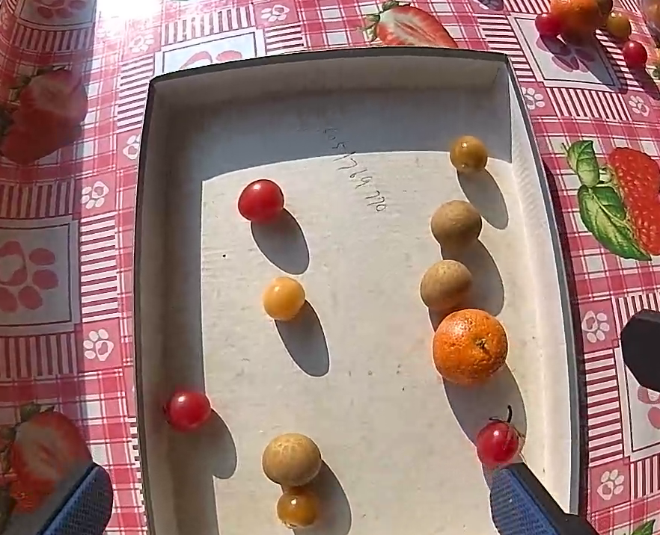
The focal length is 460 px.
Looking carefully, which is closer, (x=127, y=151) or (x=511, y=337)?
(x=511, y=337)

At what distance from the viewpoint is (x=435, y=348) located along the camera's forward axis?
20.9cm

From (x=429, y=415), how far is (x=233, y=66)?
21.4cm

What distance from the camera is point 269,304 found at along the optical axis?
0.711 feet

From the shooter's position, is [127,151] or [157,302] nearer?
[157,302]

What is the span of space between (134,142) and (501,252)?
0.227 meters

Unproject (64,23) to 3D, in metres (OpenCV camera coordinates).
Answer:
(-0.203, -0.204, 0.288)

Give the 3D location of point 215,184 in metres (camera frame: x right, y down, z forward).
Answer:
(-0.063, -0.047, 0.251)

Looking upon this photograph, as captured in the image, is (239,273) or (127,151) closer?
(239,273)

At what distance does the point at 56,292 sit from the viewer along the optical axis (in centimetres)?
23.7

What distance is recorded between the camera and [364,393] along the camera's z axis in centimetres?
22.3

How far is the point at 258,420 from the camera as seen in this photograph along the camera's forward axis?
0.722 feet

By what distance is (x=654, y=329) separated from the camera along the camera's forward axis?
82 millimetres

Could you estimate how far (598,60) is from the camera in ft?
0.920

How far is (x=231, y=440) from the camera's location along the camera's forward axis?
0.218 m

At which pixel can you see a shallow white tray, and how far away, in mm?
[176, 240], 244 mm

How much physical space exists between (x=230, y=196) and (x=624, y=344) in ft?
0.681

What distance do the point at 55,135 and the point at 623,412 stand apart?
15.53 inches
